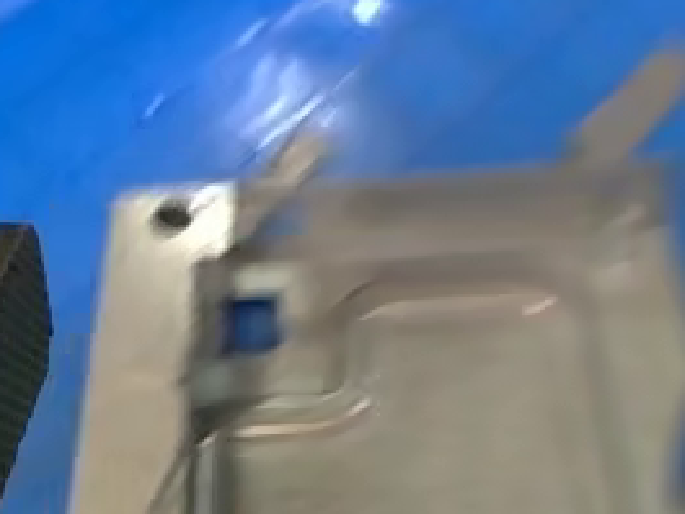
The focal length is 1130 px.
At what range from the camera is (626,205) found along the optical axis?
0.242m

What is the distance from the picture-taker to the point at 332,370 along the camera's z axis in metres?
0.232

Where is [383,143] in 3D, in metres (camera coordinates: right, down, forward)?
(0.010, -0.028, 0.278)

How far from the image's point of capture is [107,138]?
0.292m

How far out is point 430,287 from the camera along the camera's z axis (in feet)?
0.788

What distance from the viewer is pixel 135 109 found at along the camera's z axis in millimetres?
297

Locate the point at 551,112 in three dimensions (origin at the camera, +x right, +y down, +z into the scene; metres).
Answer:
(0.051, -0.036, 0.276)

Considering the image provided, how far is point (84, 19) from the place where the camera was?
323 mm

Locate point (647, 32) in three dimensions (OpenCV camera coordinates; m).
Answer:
(0.078, -0.058, 0.288)

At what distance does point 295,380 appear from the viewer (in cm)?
23.1

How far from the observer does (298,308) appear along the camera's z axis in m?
0.240

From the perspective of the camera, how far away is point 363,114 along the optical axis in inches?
11.18
